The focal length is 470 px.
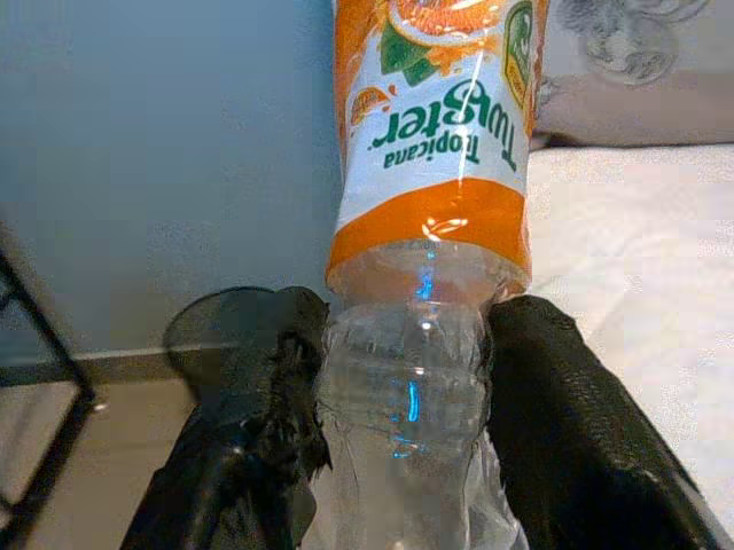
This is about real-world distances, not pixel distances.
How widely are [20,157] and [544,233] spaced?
0.852 meters

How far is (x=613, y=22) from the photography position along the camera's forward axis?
49.7 cm

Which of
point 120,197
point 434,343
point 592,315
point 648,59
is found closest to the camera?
point 434,343

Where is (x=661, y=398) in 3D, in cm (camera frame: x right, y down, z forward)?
(17.5, 7.6, 28.0)

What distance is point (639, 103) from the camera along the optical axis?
522mm

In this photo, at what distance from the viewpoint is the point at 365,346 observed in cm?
8.3

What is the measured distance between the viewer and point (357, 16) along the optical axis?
0.103 metres

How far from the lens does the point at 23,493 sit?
80.6 centimetres

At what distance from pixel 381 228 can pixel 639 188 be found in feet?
1.570

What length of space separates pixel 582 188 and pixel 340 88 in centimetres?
43.4

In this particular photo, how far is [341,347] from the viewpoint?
8.6 cm

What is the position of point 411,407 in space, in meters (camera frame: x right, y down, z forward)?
(0.007, 0.023, 0.079)

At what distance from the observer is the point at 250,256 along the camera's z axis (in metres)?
0.843

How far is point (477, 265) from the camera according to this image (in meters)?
0.084

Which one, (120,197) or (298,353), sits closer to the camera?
(298,353)

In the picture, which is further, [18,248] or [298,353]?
[18,248]

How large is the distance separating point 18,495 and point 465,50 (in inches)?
40.84

